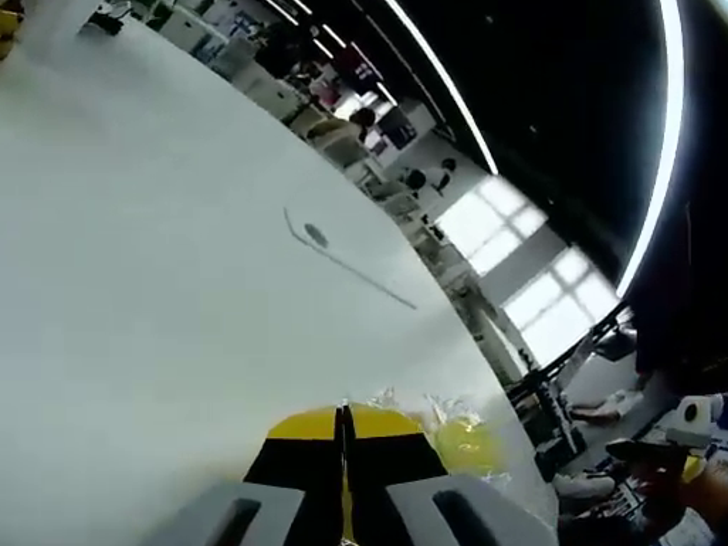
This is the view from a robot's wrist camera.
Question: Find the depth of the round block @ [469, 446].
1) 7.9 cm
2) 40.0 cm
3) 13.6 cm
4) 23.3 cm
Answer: 4

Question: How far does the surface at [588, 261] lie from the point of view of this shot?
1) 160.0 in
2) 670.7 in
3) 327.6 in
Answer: 1

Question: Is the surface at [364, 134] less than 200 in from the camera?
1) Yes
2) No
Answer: 1

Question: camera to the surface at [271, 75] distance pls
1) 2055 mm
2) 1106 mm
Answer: 1

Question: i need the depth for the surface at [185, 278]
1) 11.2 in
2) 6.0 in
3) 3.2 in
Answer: 2

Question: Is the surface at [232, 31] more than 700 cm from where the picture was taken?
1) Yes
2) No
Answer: 2

